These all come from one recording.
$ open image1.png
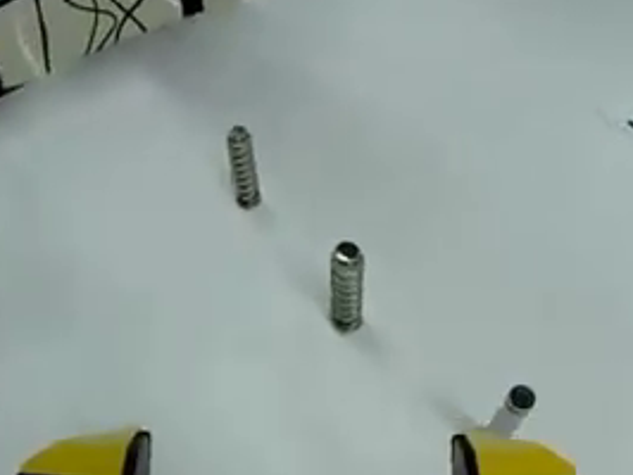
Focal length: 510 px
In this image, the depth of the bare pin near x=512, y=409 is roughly 175 millimeters.
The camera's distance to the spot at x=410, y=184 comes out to 348 millimeters.
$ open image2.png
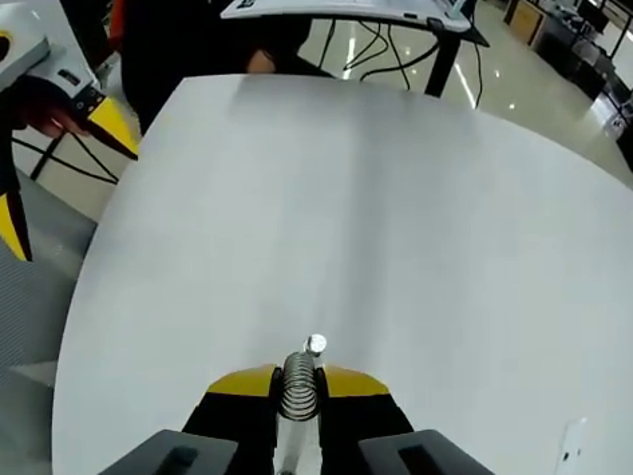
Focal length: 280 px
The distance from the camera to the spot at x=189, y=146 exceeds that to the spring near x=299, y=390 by 202 millimeters.
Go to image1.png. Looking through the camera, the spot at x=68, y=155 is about 395 millimeters away.
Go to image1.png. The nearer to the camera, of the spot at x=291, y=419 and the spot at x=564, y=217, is the spot at x=291, y=419.
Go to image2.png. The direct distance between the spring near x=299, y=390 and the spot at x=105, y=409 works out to 220 millimeters.
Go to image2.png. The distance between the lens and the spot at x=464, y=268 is 250 millimeters.
